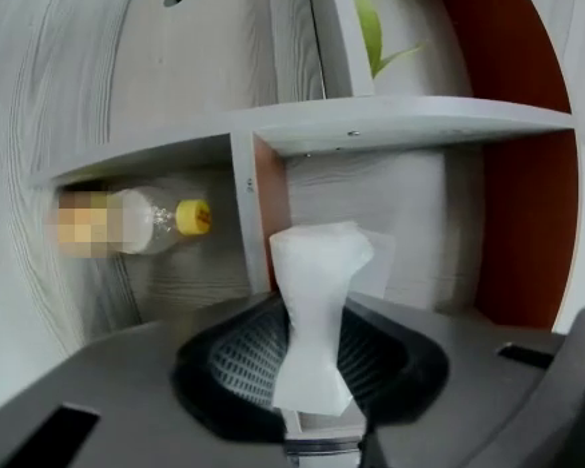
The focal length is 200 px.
1. Which one is closer up, pixel (398, 308) or pixel (317, 154)?
pixel (398, 308)
2. Pixel (213, 225) is how far from the camera? Round it.
24 cm
3. Is pixel (194, 96) nearer to the point the photo was taken from than pixel (430, 268)? True or false?
true
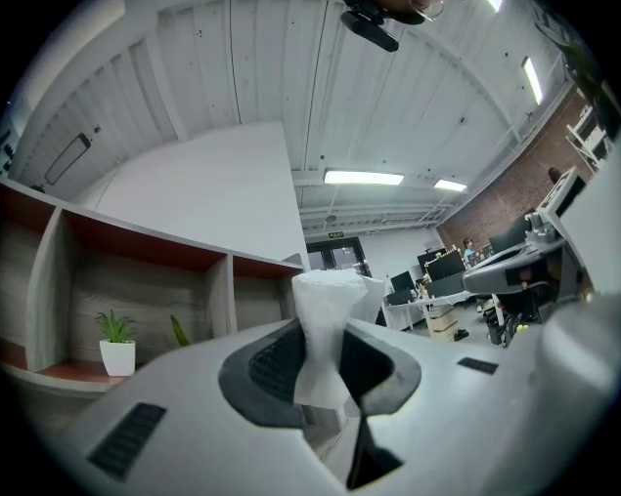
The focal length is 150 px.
4. Which one is closer up, pixel (355, 225) or pixel (345, 175)?
pixel (345, 175)
5. Pixel (335, 194) is how far from the camera? Round it.
230 cm
6. Is pixel (376, 119) nearer to the point the photo was taken from than pixel (422, 228)? True or false?
true
